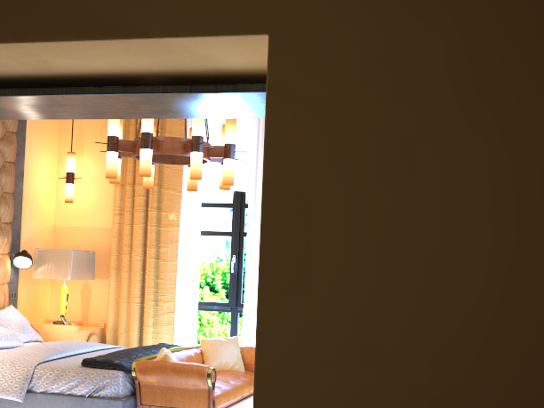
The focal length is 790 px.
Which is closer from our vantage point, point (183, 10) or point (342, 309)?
point (342, 309)

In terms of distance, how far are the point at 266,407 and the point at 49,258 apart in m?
5.34

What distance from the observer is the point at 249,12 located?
10.1 feet

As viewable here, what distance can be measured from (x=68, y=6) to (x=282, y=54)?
3.06 feet

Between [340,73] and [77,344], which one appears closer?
[340,73]

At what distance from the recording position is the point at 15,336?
7069 millimetres

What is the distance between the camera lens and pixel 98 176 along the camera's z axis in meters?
8.49

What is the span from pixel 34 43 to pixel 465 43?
1.74m

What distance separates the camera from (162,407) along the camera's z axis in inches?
222

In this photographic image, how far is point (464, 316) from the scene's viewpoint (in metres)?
2.75

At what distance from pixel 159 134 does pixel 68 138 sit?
1152 mm

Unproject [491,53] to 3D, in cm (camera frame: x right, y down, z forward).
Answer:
(78, -53, 282)

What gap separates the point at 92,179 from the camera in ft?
27.9

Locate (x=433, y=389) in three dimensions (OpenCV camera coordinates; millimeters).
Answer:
(573, 659, 2756)

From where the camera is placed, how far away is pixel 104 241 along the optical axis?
27.6 feet

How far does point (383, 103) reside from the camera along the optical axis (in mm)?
2900

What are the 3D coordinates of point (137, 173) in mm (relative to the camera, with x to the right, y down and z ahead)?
(-1380, -306, 8136)

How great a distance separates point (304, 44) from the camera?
300cm

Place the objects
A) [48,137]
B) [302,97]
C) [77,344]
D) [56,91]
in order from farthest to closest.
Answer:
1. [48,137]
2. [77,344]
3. [56,91]
4. [302,97]

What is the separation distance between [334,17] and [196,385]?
11.0ft

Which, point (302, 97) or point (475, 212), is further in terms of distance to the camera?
point (302, 97)

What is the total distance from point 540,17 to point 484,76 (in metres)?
0.28

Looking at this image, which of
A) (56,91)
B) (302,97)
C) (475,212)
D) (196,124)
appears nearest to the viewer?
(475,212)
